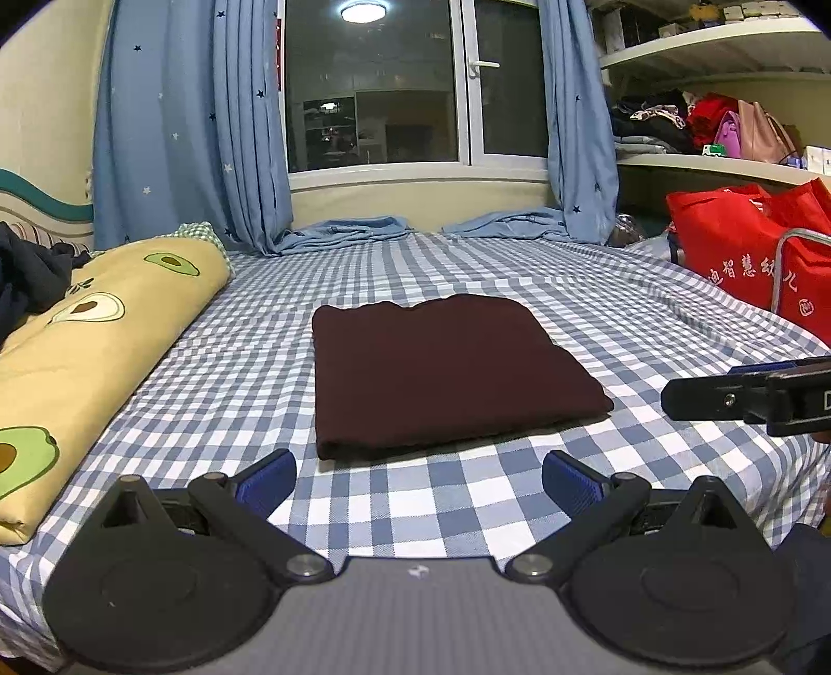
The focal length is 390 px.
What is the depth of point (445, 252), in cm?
116.7
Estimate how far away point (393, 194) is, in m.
1.523
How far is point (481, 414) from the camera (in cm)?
33.5
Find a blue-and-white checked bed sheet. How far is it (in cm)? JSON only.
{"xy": [232, 394], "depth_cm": 43.9}
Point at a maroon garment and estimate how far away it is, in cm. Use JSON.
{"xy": [460, 366], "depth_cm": 41.3}
